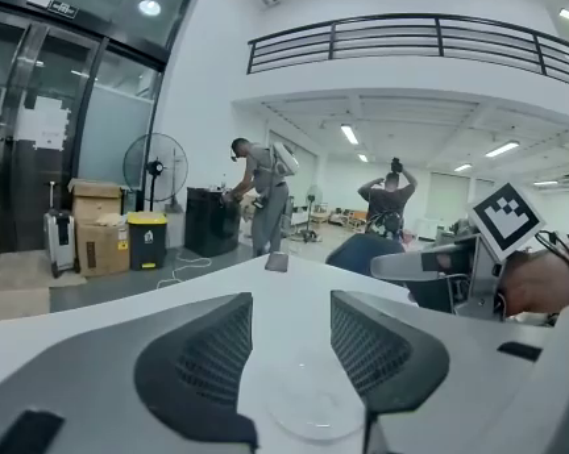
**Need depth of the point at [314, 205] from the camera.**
That's 231.5 in.

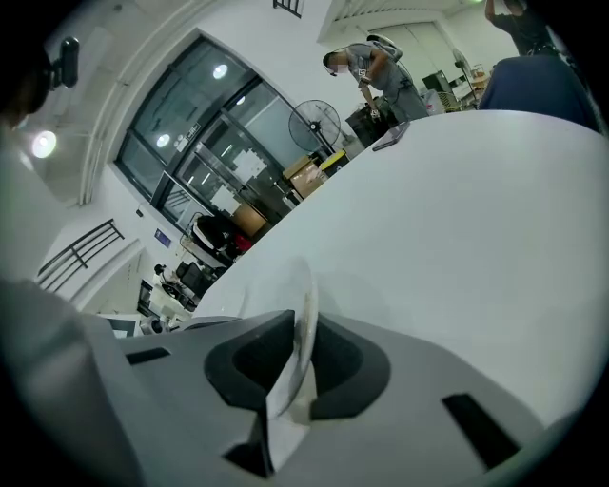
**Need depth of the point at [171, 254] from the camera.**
That's 105.8 in.

